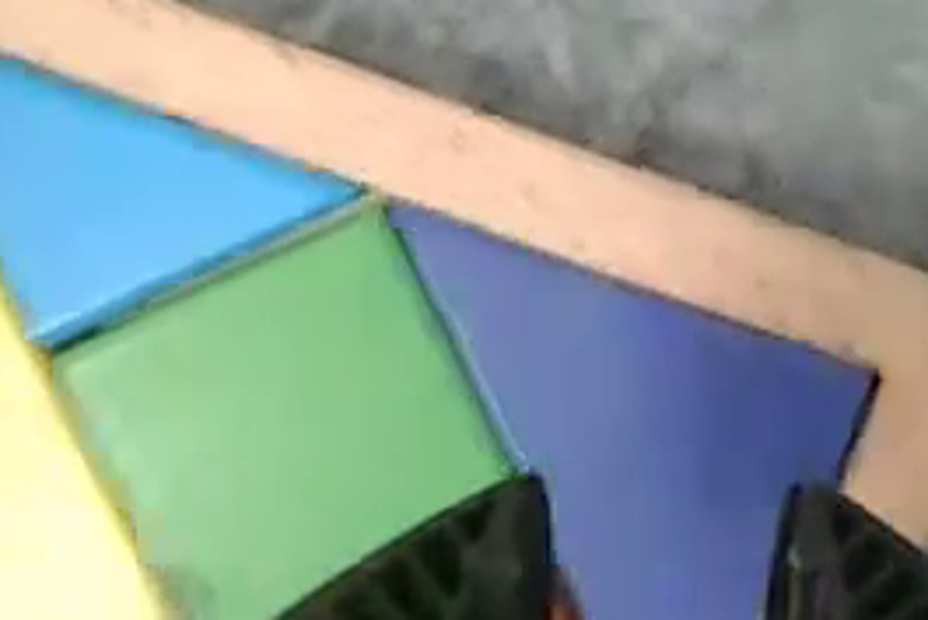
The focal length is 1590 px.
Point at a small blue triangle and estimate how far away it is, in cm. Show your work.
Pixel: (99, 197)
Opposite edges: (27, 331), (114, 98)
Size in the image = sqrt((114 - 27)**2 + (331 - 98)**2) = 249 px
Real size ~ 2.5 cm
Depth = focal length * real size / size in the image = 1590 * 2.5 / 249 = 16.0 cm
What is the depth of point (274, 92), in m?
0.15
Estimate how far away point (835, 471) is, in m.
0.15
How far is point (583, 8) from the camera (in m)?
0.15
